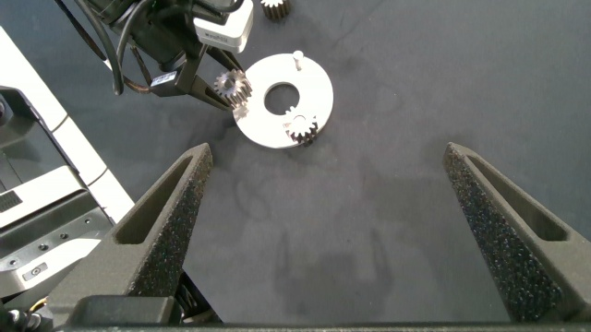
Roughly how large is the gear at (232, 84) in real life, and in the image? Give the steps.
True size: about 4.4 cm
Edge pixels: (221, 73), (247, 99)
Apparent size = sqrt((247 - 221)^2 + (99 - 73)^2) = 37 px
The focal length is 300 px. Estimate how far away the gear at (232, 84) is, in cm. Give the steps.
Distance from the camera = focal length * true size / apparent size = 300 * 4.4 / 37 = 35.7 cm
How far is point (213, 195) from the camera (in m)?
0.39
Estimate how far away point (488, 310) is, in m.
0.31
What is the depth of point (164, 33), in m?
0.27
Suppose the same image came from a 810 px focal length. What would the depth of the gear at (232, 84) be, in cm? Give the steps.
Distance from the camera = focal length * true size / apparent size = 810 * 4.4 / 37 = 96.3 cm
